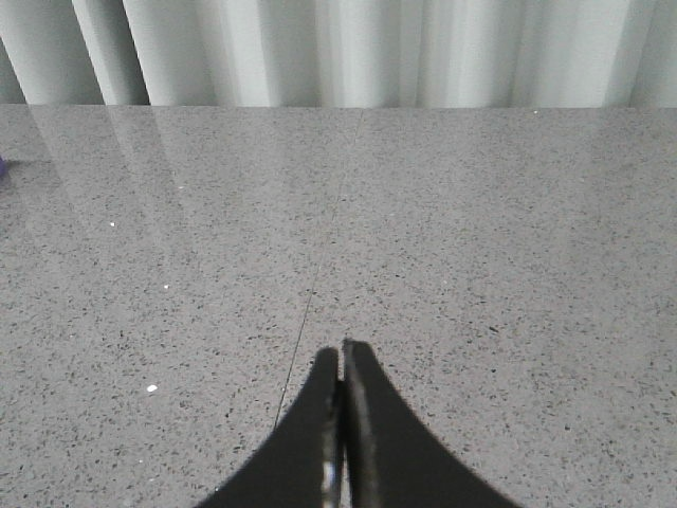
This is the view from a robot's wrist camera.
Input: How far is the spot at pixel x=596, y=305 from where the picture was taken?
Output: It's about 34.7cm away.
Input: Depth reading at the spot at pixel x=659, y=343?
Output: The camera is 31.9cm from the spot at pixel x=659, y=343.
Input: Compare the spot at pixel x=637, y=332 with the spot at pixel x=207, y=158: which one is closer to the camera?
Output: the spot at pixel x=637, y=332
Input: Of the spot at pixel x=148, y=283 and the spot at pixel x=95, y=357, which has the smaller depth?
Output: The spot at pixel x=95, y=357 is in front.
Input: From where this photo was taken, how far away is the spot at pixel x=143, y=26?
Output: I'd say 62.5cm.
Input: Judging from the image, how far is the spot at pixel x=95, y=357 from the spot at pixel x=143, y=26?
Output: It's about 44.6cm.
